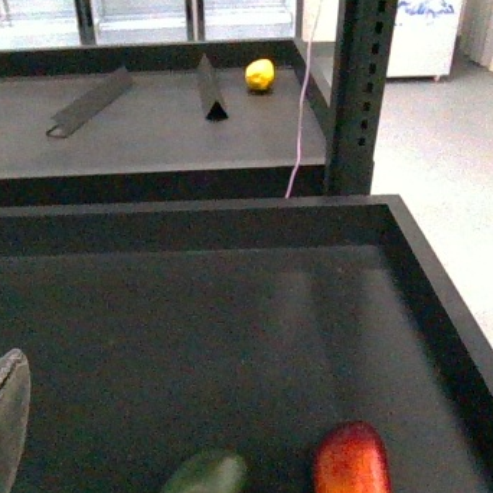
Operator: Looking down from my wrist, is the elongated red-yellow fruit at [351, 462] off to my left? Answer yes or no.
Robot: no
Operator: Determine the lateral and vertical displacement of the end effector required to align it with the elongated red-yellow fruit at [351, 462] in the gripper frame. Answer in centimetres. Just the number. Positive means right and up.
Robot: [10.3, -32.8]
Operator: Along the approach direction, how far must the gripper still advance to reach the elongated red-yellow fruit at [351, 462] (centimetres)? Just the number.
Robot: 25.0
